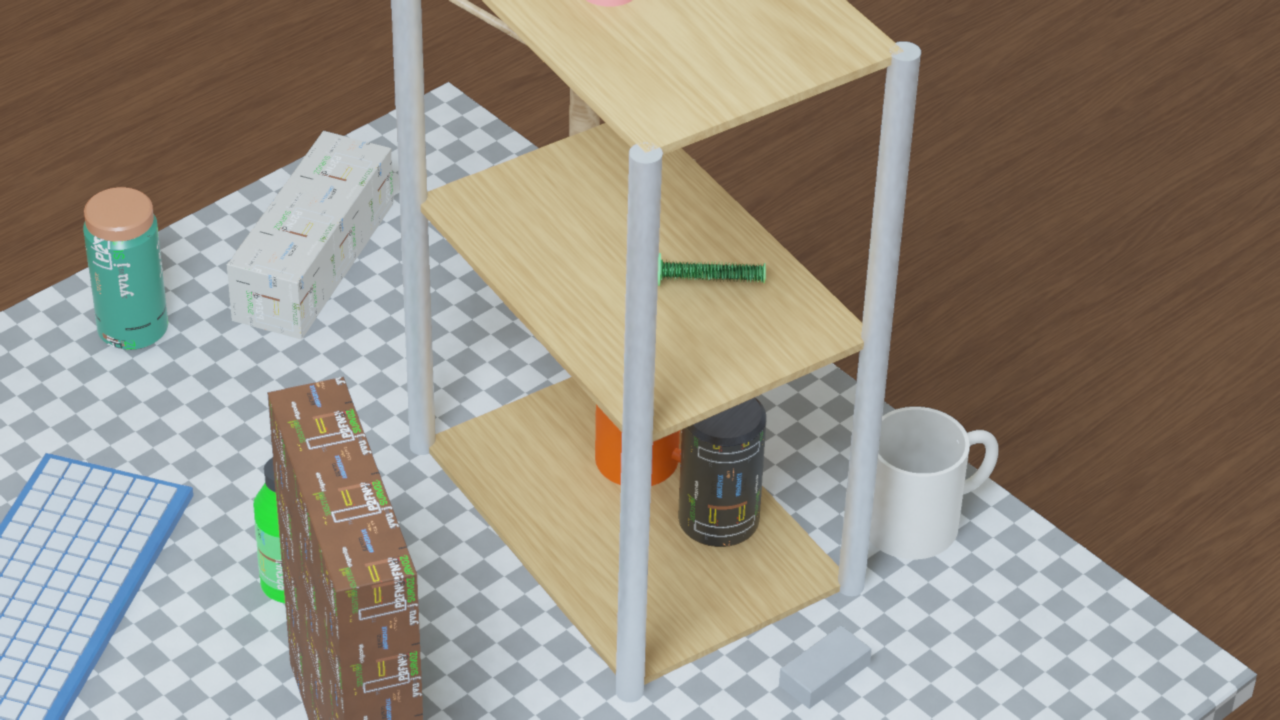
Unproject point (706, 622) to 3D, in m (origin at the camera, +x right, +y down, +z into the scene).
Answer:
(0.052, 0.206, 2.379)

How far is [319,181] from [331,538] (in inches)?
27.18

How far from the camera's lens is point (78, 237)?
3670 millimetres

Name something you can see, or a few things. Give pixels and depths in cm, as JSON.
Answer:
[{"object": "mug", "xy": [923, 481], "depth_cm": 238.4}, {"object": "box", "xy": [310, 235], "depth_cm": 262.0}]

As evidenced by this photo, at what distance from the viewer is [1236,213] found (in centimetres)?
375.2

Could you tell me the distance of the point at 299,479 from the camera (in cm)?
208.7

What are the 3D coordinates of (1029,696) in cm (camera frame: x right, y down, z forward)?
(30.0, 25.9, 234.0)

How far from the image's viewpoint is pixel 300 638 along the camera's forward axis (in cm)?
225.0

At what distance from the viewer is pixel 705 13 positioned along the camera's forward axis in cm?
208.7

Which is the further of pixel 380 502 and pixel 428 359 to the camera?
pixel 428 359

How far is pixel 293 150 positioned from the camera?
3801 millimetres

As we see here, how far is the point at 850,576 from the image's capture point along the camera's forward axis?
2398 mm

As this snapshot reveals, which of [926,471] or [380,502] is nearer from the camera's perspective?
[380,502]

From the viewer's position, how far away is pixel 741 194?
375.7cm

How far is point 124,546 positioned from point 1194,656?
2.781 ft

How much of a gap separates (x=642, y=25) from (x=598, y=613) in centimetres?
52.8

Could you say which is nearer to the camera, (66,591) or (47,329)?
(66,591)

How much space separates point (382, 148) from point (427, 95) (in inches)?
7.01
